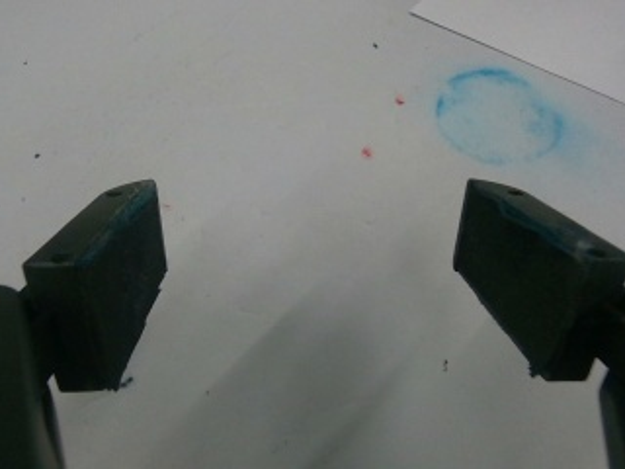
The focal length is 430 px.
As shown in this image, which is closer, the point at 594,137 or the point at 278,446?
the point at 278,446

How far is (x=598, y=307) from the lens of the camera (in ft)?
0.256

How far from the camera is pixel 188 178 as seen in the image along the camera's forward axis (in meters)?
0.160

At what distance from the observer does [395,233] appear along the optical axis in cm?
14.4

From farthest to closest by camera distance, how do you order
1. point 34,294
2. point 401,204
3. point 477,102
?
point 477,102 → point 401,204 → point 34,294

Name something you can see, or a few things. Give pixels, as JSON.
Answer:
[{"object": "blue ring", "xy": [500, 116]}]

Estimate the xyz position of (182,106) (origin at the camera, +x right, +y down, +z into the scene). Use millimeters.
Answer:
(-56, -55, 178)

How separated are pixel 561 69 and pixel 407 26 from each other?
67 millimetres

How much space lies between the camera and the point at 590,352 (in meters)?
0.082

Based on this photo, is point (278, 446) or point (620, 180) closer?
point (278, 446)

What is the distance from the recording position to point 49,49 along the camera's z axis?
203mm

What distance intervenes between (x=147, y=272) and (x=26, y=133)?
13.0cm

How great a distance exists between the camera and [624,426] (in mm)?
69

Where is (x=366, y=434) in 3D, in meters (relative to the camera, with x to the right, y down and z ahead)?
(0.014, 0.054, 0.115)

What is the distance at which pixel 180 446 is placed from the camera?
0.115 metres

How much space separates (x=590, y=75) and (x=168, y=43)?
7.23 inches

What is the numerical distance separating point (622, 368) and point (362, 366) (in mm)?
65

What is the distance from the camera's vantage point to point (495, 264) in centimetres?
9.8
